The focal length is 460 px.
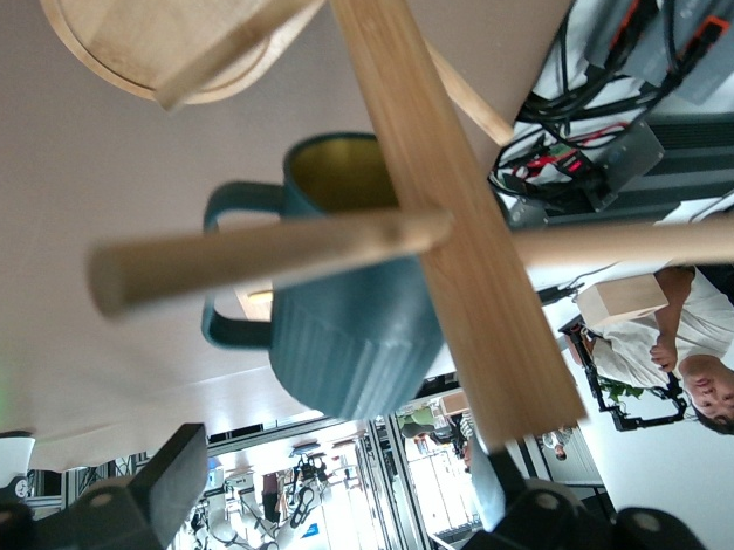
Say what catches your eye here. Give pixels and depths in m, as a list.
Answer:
- cup [352, 335]: 0.157 m
- post [458, 229]: 0.130 m
- peg [260, 252]: 0.102 m

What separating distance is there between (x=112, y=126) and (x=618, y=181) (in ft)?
1.84

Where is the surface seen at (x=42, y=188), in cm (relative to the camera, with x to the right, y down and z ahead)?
(-27.8, -7.4, 38.6)

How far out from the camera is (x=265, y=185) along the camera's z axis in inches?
6.98

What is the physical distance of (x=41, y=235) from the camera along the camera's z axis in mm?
440

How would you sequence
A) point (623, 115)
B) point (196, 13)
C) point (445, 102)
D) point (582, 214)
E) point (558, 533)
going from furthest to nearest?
point (582, 214)
point (623, 115)
point (196, 13)
point (445, 102)
point (558, 533)

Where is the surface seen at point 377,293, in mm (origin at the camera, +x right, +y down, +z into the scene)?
(3, 6, 147)

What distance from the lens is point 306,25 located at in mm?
315

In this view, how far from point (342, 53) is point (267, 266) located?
0.29 m

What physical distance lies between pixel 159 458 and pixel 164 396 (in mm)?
1038

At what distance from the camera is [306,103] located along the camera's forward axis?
1.240 feet

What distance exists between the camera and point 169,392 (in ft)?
3.41

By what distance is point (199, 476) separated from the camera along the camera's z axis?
144mm

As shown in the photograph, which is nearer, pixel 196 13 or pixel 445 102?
pixel 445 102

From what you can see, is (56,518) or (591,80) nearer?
(56,518)

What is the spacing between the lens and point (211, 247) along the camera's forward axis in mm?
97

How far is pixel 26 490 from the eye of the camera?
1004mm
